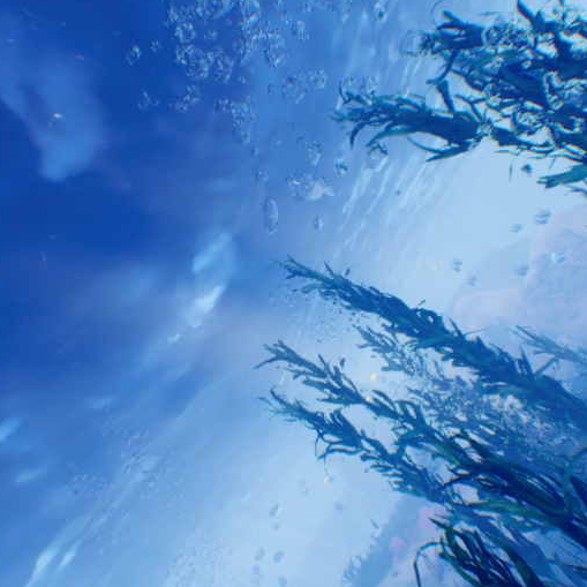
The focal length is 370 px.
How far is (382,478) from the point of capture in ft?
111

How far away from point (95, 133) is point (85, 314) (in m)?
4.22

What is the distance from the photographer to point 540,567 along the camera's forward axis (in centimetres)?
596

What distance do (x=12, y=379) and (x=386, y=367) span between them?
9007mm

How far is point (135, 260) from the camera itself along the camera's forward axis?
369 inches

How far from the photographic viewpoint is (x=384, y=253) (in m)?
31.6

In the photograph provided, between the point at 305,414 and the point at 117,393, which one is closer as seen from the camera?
the point at 305,414

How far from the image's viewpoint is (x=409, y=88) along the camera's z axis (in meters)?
18.6

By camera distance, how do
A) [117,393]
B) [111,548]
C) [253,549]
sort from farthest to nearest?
[253,549] → [111,548] → [117,393]

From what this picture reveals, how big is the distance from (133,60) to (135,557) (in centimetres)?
2256

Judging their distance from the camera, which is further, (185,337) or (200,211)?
(185,337)

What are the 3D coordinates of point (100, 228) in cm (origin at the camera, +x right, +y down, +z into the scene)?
(-427, -142, 812)

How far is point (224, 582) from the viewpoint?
4944 centimetres

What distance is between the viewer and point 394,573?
46.3 feet

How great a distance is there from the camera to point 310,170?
1449 centimetres

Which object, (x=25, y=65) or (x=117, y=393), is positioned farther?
(x=117, y=393)

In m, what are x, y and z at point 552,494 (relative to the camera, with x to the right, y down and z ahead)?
(2.84, 2.20, 4.07)

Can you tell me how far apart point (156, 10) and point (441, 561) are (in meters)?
18.0

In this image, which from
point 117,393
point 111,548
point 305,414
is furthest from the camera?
point 111,548

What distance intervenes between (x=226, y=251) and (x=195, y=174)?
3.33 metres

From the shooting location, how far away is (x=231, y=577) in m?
52.2

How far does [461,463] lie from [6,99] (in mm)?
8136

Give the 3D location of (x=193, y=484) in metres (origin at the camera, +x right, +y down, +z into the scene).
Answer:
(-5.75, 10.97, 20.88)
